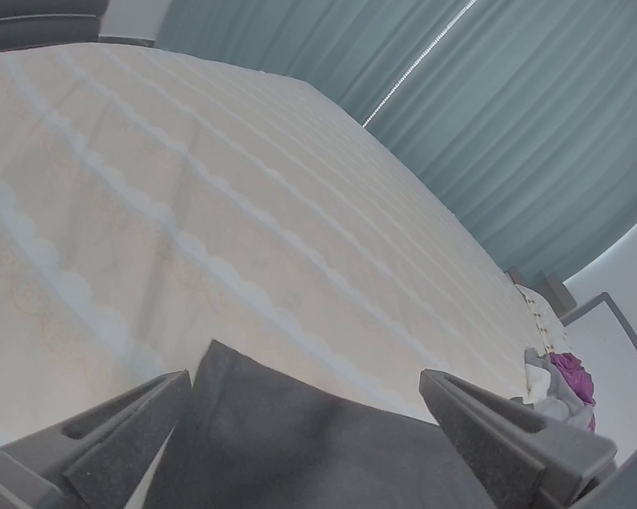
> Of the spot at pixel (305, 210) and the spot at pixel (460, 75), which is a longer way from the camera?
The spot at pixel (460, 75).
> From the spot at pixel (467, 125), how far is the spot at pixel (391, 318)?
Approx. 1343 millimeters.
> Depth order question: does the spot at pixel (467, 125) come after the spot at pixel (391, 318) going away from the camera?
Yes.
> Give the depth of the spot at pixel (348, 30) relative to the camera.
Approx. 1057 millimeters.
> Estimate how far from the lens the spot at pixel (339, 91) is.
Approx. 1225 millimeters.
